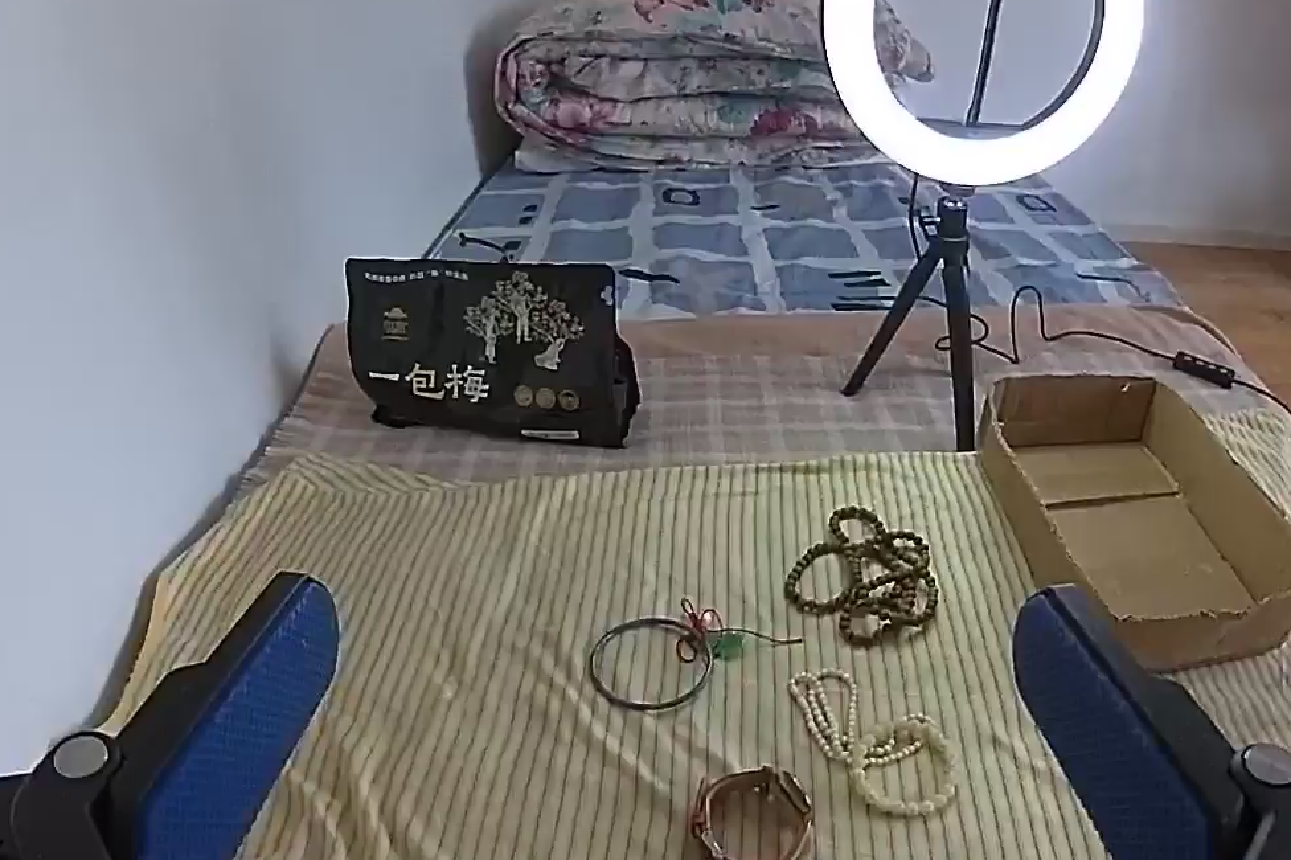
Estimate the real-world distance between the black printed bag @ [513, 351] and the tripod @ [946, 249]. 349 mm.
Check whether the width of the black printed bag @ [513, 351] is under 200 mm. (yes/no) Yes.
